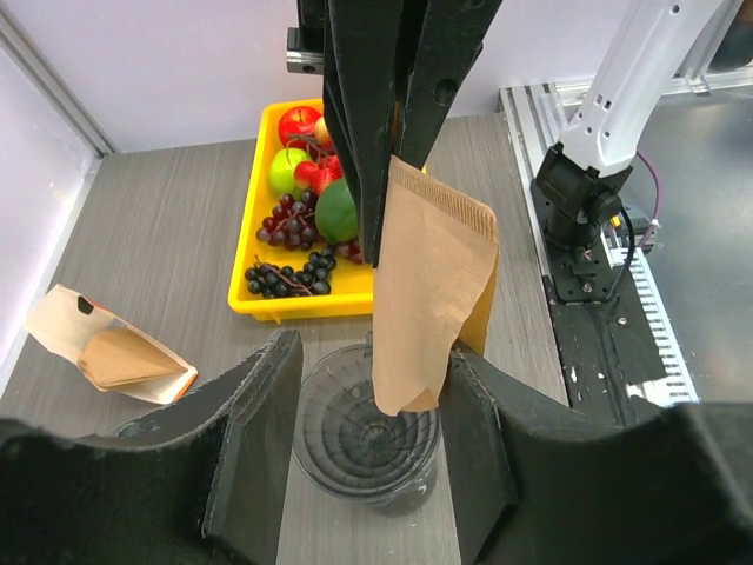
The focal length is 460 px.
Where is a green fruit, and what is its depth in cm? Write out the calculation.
Pixel: (335, 217)
Edges: (326, 189), (344, 241)
Apparent size = sqrt((344 - 326)^2 + (241 - 189)^2) = 55 px
True size ≈ 6.7 cm
Distance from the camera = focal length * true size / apparent size = 460 * 6.7 / 55 = 56.0 cm
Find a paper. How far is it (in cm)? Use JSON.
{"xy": [435, 277], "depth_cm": 14.1}
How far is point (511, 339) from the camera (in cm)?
54.4
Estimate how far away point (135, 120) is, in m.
0.81
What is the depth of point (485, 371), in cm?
10.6
